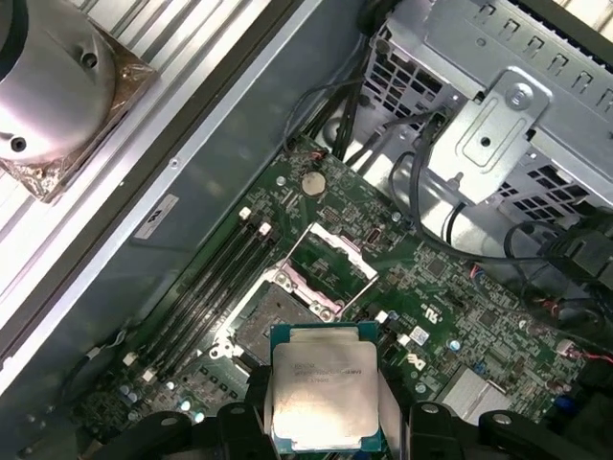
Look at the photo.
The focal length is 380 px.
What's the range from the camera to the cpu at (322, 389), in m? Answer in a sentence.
The distance between the lens and the cpu at (322, 389) is 0.154 metres.
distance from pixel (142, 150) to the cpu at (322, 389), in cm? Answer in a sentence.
The distance from pixel (142, 150) to the cpu at (322, 389) is 28.5 centimetres.
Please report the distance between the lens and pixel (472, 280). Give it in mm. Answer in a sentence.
Relative to the camera, pixel (472, 280) sits at a depth of 295 millimetres.
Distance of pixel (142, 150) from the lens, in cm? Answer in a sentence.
Looking through the camera, pixel (142, 150) is about 34.7 centimetres away.
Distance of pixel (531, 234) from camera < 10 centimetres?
no
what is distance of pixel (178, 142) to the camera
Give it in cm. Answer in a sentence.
Pixel (178, 142) sits 17.3 centimetres from the camera.
